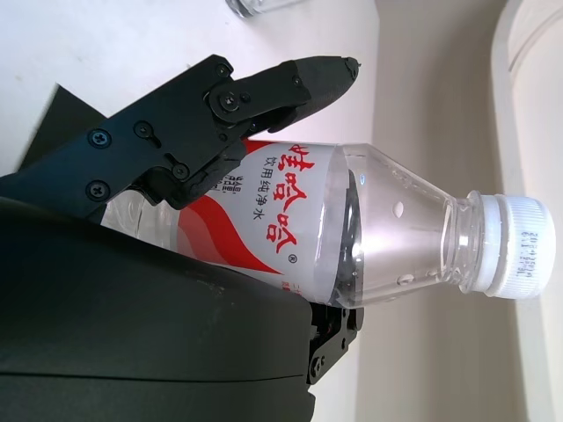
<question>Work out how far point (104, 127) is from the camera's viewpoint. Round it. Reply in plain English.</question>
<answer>Point (104, 127) appears at a camera distance of 0.07 metres.</answer>
